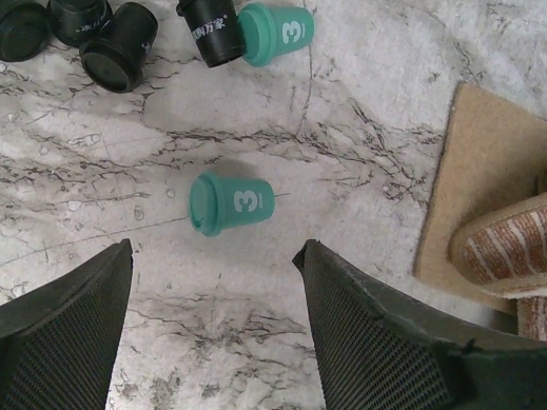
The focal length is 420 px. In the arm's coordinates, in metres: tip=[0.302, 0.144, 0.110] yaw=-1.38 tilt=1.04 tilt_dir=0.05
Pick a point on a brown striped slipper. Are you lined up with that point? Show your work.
Brown striped slipper: pixel (506, 251)
Where the gripper would land, going straight down: (177, 258)
Gap right in the image ≈ 0.206 m
Gap up in the image ≈ 0.003 m
Image right, in the arm's axes = (cos(yaw), sin(yaw)) = (cos(-1.38), sin(-1.38)) = (0.190, -0.982)
Image up, in the arm's axes = (-sin(yaw), cos(yaw)) = (0.982, 0.190)
Move = gap right × image right + gap up × image up = 0.206 × (0.190, -0.982) + 0.003 × (0.982, 0.190) = (0.042, -0.202) m
New position = tip + move = (0.302, 0.144) + (0.042, -0.202) = (0.344, -0.058) m
Length of the move = √(0.042² + (-0.202)²) = 0.206 m
Lined up (within 0.02 m)? 0.206 ≥ 0.02, so no
